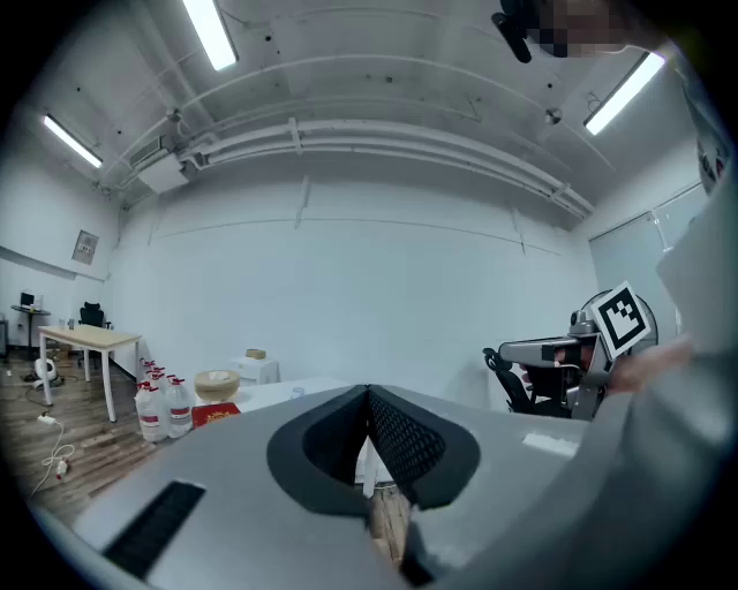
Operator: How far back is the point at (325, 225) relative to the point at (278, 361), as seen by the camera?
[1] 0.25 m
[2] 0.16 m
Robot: [1] 0.25 m
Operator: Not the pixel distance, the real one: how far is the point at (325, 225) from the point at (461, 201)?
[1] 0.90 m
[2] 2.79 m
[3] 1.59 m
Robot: [3] 1.59 m
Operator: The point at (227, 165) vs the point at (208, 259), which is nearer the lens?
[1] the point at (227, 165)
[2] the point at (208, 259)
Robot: [2] the point at (208, 259)
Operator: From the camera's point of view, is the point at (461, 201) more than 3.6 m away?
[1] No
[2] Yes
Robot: [1] No
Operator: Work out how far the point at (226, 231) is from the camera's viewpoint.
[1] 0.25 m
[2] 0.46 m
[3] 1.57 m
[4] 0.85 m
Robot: [3] 1.57 m
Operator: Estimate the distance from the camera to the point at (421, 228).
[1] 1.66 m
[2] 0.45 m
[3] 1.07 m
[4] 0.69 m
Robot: [1] 1.66 m
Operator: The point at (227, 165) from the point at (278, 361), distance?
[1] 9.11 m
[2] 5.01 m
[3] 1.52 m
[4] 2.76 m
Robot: [4] 2.76 m
